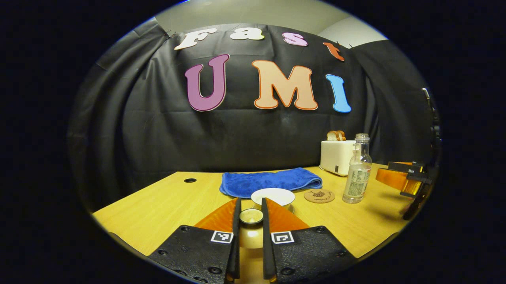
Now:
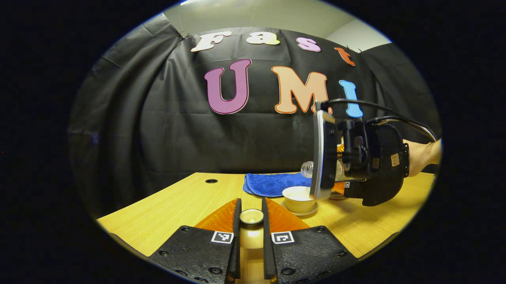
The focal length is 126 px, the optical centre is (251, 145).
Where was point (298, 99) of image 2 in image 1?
[280, 94]
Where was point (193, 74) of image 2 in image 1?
[174, 72]
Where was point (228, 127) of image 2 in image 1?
[208, 125]
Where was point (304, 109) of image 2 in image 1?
[286, 104]
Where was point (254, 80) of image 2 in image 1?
[233, 75]
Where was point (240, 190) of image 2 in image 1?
[217, 190]
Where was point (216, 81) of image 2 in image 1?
[195, 77]
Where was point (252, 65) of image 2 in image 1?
[232, 60]
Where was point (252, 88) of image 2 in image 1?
[231, 83]
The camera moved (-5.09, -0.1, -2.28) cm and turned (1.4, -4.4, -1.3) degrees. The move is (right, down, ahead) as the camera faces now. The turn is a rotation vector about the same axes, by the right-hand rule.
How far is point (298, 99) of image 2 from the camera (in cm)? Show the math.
In image 1: (280, 94)
Lens distortion: too large to triangulate
Depth by eye ≈ 57.7 cm
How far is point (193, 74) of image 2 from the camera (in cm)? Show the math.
In image 1: (174, 72)
Lens distortion: too large to triangulate
Depth by eye ≈ 58.0 cm
